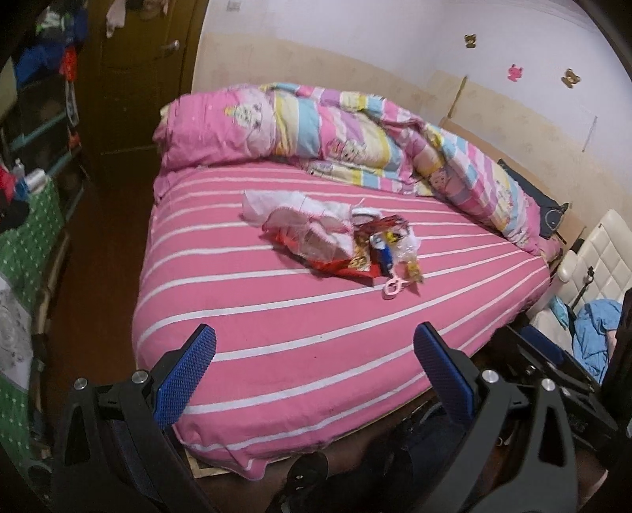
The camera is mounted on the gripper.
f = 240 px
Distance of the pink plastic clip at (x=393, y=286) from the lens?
Somewhere near 45.3 centimeters.

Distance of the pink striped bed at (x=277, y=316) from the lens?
Somewhere near 34.9 centimeters.

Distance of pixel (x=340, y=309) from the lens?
Somewhere near 38.7 centimeters.

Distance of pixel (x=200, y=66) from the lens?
Somewhere near 110.3 centimeters.

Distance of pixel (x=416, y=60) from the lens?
Somewhere near 151.6 centimeters.

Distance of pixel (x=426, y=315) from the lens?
Somewhere near 42.7 centimeters.

